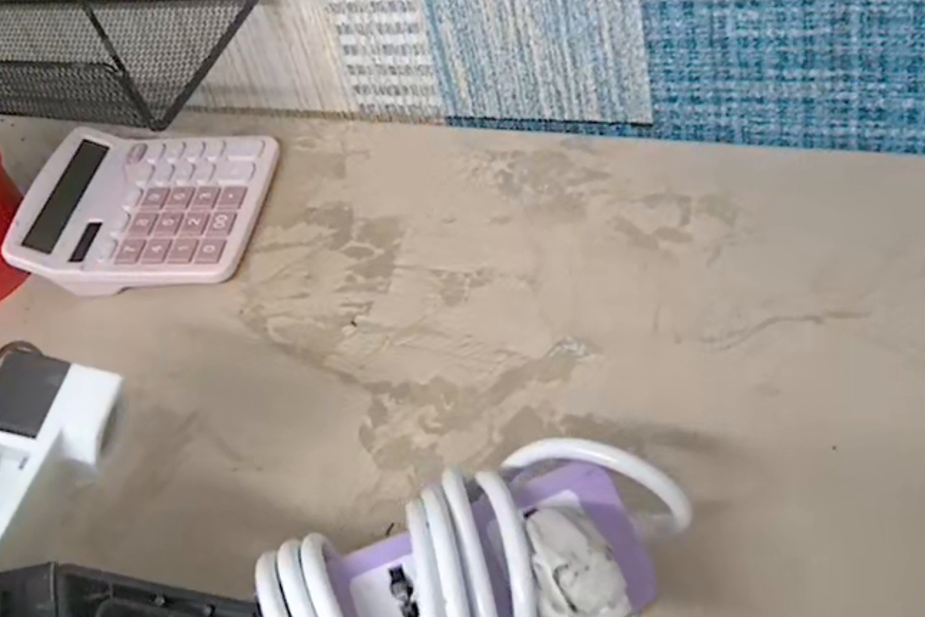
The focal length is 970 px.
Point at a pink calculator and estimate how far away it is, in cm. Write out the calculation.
Position in the image: (136, 211)
Edges: (20, 207), (254, 220)
Size in pixels = √((254 - 20)² + (220 - 207)²) = 234 px
Physical size ≈ 15.1 cm
Depth = focal length · physical size / size in pixels = 970 · 15.1 / 234 = 62.6 cm
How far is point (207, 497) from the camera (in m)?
0.45
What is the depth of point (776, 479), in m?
0.37
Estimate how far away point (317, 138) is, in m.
0.63
